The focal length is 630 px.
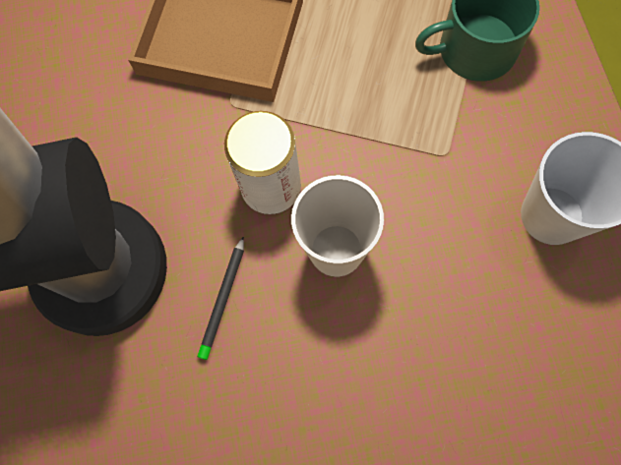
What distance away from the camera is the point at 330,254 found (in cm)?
66.7

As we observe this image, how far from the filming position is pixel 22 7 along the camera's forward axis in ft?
2.53

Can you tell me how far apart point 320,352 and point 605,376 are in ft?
0.91

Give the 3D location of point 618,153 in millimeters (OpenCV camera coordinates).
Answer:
(280, -72, 587)

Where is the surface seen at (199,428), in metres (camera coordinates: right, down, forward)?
(-0.110, 0.193, 0.626)

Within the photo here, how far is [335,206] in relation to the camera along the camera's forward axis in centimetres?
62.8

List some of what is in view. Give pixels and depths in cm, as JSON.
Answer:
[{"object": "mug", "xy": [487, 17], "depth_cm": 73.5}, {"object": "marker", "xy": [221, 301], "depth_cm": 64.9}, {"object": "cup", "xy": [583, 189], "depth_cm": 65.5}, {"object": "tray", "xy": [217, 30], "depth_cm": 74.4}]

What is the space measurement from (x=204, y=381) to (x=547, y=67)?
512 mm

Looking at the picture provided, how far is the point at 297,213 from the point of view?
574 millimetres

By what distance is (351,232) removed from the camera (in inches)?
26.47

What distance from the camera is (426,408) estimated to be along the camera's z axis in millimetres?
625

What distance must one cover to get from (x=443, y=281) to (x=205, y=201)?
0.881ft

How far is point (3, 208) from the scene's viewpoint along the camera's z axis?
1.362ft

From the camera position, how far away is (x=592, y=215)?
2.119ft
